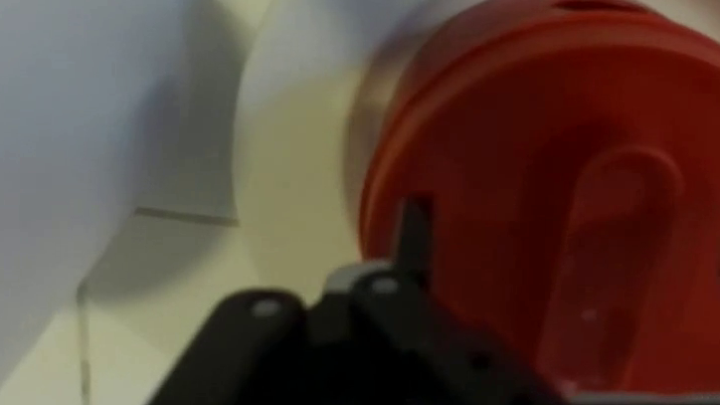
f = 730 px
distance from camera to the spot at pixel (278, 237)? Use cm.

Estimated at 25 cm.

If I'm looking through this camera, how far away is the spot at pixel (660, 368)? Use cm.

18 cm from the camera.

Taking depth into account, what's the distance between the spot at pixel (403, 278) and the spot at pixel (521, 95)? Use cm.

About 5 cm apart.

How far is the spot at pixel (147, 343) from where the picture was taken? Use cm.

Maybe 30 cm.

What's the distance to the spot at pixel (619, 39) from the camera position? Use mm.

I'd estimate 150 mm.

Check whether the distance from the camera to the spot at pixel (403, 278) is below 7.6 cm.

No

